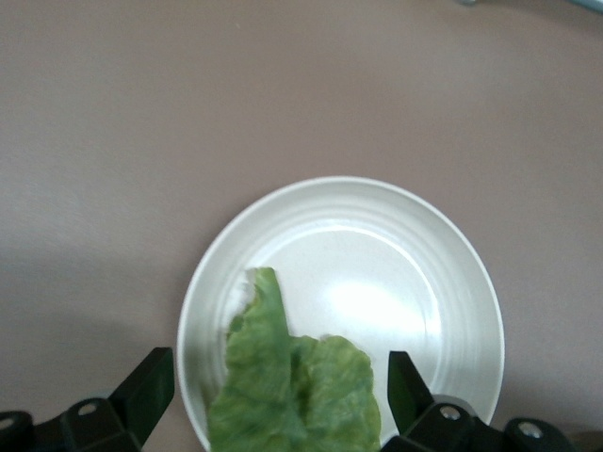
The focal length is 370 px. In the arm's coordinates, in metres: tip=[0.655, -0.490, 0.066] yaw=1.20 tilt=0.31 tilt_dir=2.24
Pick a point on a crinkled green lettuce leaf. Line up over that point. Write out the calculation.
Crinkled green lettuce leaf: at (293, 386)
Where the gripper would land: (273, 352)
Gap right in the picture ≈ 0.013 m
Gap up in the picture ≈ -0.022 m
Picture right, in the arm's axes = (cos(yaw), sin(yaw)) = (cos(1.20), sin(1.20)) = (0.362, 0.932)
Picture up, in the arm's axes = (-sin(yaw), cos(yaw)) = (-0.932, 0.362)
Move = gap right × picture right + gap up × picture up = 0.013 × (0.362, 0.932) + (-0.022) × (-0.932, 0.362) = (0.025, 0.004) m
Goal = tip + move = (0.655, -0.490) + (0.025, 0.004) = (0.680, -0.486) m
Distance to move = √(0.025² + 0.004²) = 0.025 m
Lined up before moving (within 0.02 m)? 0.025 ≥ 0.02, so no
